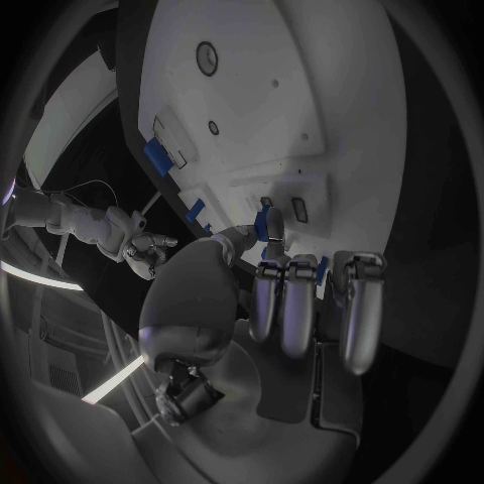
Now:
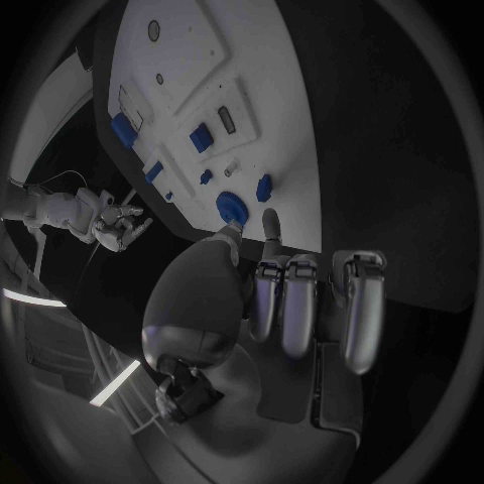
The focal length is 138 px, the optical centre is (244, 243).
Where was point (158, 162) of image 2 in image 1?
[200, 200]
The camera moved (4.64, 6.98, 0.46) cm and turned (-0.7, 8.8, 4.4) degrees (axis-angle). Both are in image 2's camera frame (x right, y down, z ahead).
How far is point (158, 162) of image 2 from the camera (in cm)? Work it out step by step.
In image 1: (200, 200)
Lens distortion: too large to triangulate
Depth ≈ 22.2 cm
